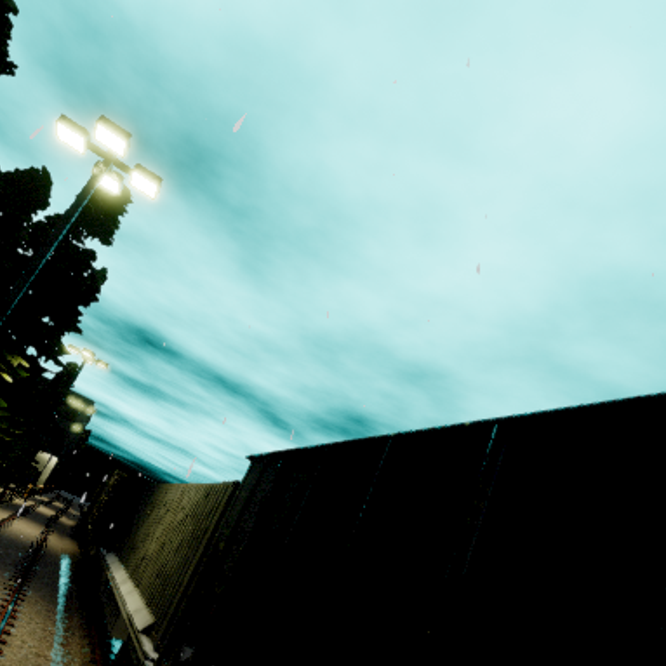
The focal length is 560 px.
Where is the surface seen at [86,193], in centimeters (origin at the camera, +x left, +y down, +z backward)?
(567, -303, -1241)

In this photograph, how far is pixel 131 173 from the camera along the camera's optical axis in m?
12.9

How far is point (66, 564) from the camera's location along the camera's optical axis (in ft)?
74.2

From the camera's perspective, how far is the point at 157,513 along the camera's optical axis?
13.5 metres

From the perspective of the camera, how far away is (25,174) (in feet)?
66.7

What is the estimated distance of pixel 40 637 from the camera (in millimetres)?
10981

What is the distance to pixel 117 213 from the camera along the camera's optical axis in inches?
1258

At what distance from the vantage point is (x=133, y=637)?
8084 mm

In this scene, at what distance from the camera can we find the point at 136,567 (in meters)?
12.2

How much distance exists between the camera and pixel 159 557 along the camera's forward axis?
10.7 m
